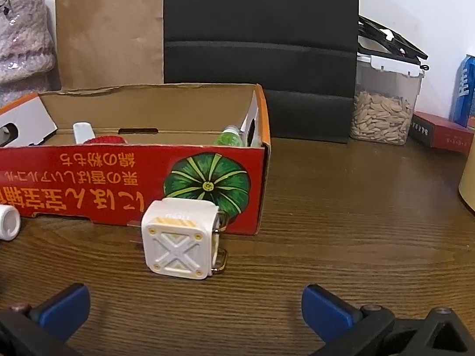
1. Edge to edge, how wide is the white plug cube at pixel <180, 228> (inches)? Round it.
Around 2 inches, I'd say.
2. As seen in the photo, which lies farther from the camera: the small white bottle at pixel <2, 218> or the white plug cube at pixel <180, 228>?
I think the small white bottle.
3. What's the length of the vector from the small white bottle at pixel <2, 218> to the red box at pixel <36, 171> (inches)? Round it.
Close to 2 inches.
